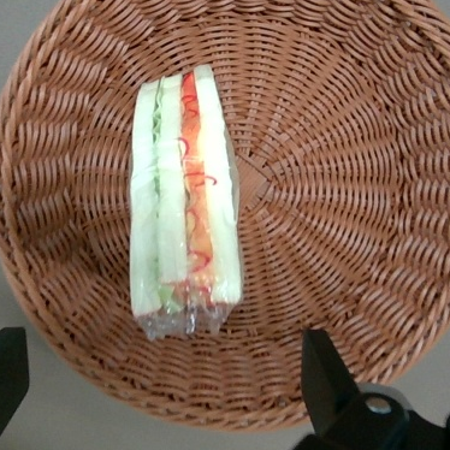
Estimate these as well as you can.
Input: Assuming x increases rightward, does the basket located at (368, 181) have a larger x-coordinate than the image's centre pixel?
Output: Yes
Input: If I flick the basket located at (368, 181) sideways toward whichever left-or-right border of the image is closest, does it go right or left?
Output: Right
